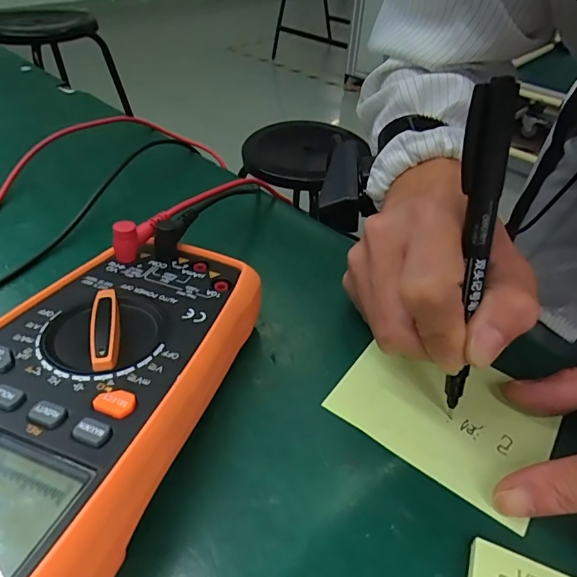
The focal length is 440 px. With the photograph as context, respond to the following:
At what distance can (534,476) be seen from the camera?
0.531ft

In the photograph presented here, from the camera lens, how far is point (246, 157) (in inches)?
41.46

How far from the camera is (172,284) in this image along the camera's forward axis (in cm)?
20.2

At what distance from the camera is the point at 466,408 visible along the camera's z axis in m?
0.20

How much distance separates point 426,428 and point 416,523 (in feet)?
0.14

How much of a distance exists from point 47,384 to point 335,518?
0.12 meters

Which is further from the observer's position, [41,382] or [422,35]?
[422,35]

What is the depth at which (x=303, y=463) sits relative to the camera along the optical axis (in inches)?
7.11

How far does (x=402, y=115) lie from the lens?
1.019 feet

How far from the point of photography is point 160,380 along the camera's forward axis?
6.16 inches

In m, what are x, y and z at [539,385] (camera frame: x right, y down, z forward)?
(0.109, 0.042, 0.191)

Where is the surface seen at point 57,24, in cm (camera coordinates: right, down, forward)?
(-68.7, -78.6, 131.0)

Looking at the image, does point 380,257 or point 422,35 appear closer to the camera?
point 380,257

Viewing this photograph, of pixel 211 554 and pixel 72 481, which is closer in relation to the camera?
pixel 72 481

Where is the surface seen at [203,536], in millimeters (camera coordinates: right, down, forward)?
(-30, 88, 157)

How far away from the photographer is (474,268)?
0.553 ft

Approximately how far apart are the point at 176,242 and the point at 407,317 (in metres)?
0.12

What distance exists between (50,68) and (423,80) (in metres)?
1.58

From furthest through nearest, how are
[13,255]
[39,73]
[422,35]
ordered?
[39,73], [422,35], [13,255]

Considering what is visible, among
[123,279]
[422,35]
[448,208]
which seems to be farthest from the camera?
[422,35]

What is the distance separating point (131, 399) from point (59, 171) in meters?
0.26

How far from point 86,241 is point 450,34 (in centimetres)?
28.4

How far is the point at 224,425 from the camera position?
0.19 m
